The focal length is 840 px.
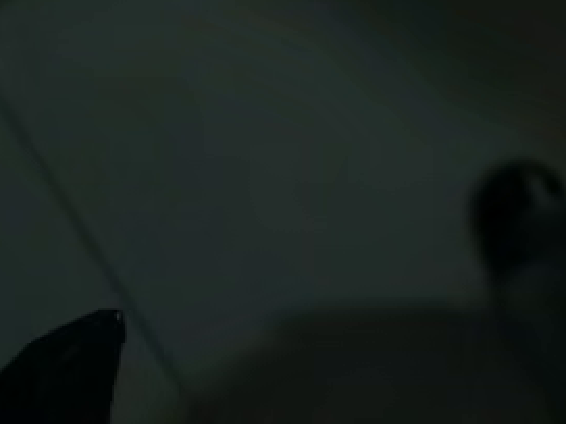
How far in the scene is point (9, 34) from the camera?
0.60 metres

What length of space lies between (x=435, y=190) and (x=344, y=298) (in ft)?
0.34

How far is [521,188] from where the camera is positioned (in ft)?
1.88

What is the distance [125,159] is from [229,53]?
0.354ft

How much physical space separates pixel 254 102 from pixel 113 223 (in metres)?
0.14

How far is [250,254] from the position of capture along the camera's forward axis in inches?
23.92

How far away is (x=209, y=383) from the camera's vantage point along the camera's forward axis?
0.64 metres

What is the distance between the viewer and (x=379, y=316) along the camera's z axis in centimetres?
60.5

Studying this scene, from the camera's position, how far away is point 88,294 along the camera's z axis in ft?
2.08

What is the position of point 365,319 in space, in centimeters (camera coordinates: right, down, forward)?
(6.1, 7.9, 60.7)

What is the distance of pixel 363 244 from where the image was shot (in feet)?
1.95

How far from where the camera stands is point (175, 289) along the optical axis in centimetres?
62.2

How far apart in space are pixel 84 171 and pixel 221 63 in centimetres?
12.9

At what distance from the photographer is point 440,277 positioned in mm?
594

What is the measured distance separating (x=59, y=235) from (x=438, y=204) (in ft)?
0.92

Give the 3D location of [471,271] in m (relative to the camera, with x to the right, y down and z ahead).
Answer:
(0.135, 0.043, 0.592)

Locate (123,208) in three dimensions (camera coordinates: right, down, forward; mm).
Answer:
(-115, -2, 615)

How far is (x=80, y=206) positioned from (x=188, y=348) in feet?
0.43
